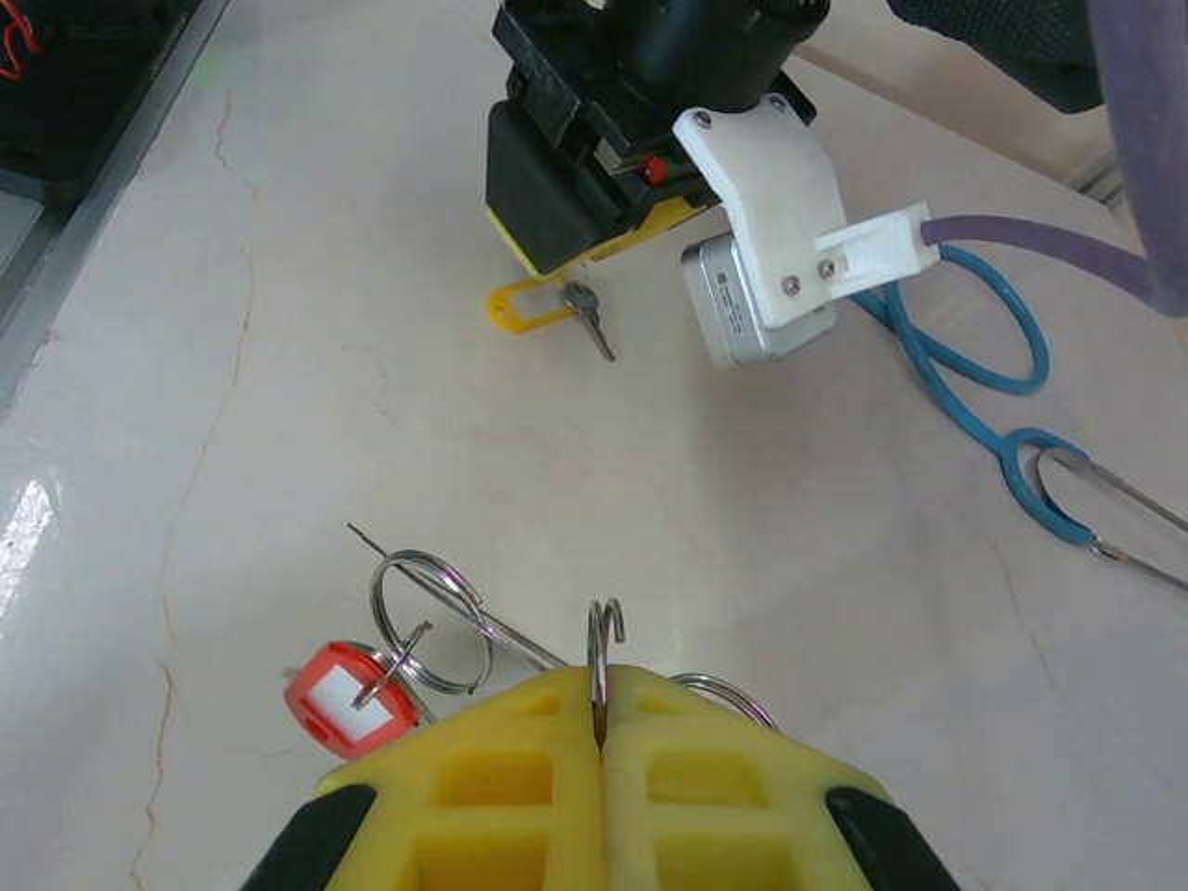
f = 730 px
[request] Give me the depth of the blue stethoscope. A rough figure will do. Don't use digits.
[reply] sixteen inches
